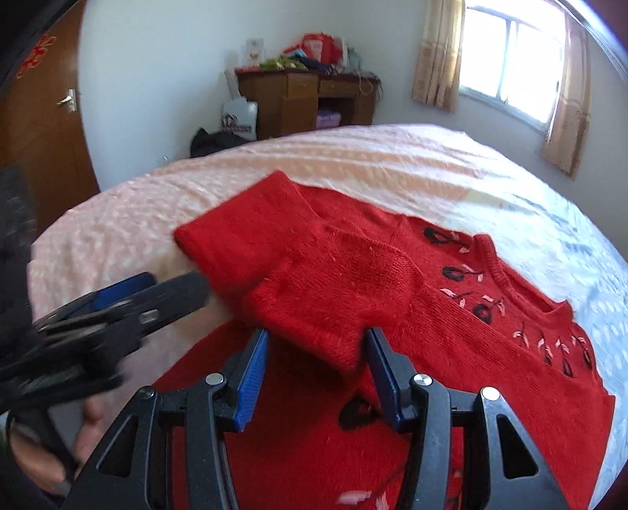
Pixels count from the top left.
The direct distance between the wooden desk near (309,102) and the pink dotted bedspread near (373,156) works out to 1410 mm.
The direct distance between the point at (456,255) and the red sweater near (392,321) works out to 139 mm.
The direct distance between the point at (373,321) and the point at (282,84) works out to 1583 mm.
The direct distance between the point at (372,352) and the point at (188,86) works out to 1891 mm.
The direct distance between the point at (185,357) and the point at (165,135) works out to 1793 mm.
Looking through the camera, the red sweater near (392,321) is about 124 mm away.
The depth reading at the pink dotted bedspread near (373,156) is 338 mm.
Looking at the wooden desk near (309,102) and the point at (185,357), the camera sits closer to the point at (185,357).
